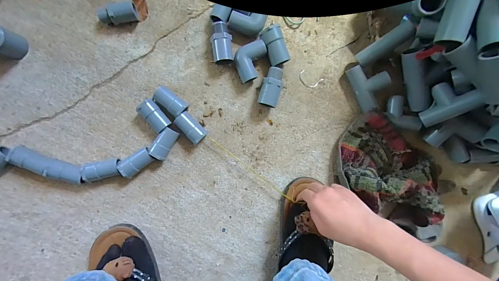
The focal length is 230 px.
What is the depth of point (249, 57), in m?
0.38
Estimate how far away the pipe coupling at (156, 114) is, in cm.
38.1
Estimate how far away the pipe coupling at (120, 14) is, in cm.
37.0
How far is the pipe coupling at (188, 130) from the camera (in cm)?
38.8
